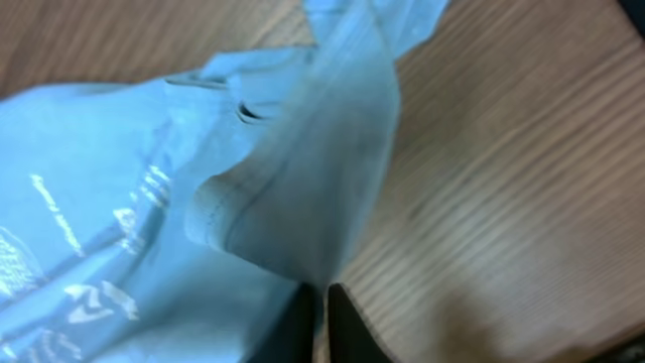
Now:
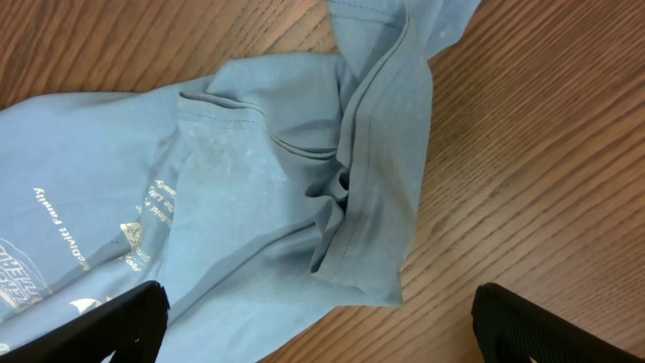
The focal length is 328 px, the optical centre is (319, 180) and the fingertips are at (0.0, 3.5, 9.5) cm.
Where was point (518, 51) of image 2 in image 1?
[484, 48]
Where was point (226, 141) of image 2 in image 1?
[210, 122]
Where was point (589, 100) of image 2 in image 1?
[547, 93]
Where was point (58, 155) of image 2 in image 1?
[57, 143]
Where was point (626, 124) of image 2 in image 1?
[582, 115]
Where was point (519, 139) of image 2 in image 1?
[487, 129]
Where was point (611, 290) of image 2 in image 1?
[575, 271]
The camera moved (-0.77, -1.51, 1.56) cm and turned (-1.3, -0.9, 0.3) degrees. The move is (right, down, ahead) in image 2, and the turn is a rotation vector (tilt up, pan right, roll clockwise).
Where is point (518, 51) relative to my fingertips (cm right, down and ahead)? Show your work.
Same point in image 1: (484, 48)
Lens distortion: small
With the camera's turn undone = (484, 48) rotated by (1.3, 0.9, -0.3) degrees = (491, 37)
Disparity in x = 491 − 518 = -27 px
Pixels from centre = 491 − 319 = 172 px
Depth = (focal length × move right − pixels from centre × move ahead) ÷ disparity = (328 × (-0.77) − 172 × 1.56) ÷ (-27) = (-252.56 − 268.32) ÷ (-27) = -520.88 ÷ (-27) = 19.3 cm
Right of the camera = (x − centre x) × depth ÷ focal length = (518 − 319) × 19.3 ÷ 328 = 11.7 cm
Down from the camera = (y − centre y) × depth ÷ focal length = (51 − 180) × 19.3 ÷ 328 = -7.6 cm
From the fingertips = (right, down, depth) − fingertips = (11.7, -7.6, 19.3) − (0.0, 3.5, 9.5) = (11.7, -11.1, 9.8) cm
Between the fingers? no
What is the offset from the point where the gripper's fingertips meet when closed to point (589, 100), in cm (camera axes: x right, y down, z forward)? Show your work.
Same point in image 1: (547, 93)
Lens distortion: small
With the camera's turn undone = (547, 93) rotated by (1.3, 0.9, -0.3) degrees = (556, 83)
Disparity in x = 556 − 589 = -33 px
Pixels from centre = 556 − 319 = 237 px
Depth = (focal length × move right − pixels from centre × move ahead) ÷ disparity = (328 × (-0.77) − 237 × 1.56) ÷ (-33) = (-252.56 − 369.72) ÷ (-33) = -622.28 ÷ (-33) = 18.9 cm
Right of the camera ≈ 15.7 cm
Down from the camera ≈ -4.7 cm
From the fingertips = (right, down, depth) − fingertips = (15.7, -4.7, 18.9) − (0.0, 3.5, 9.5) = (15.7, -8.2, 9.4) cm
Between the fingers? no
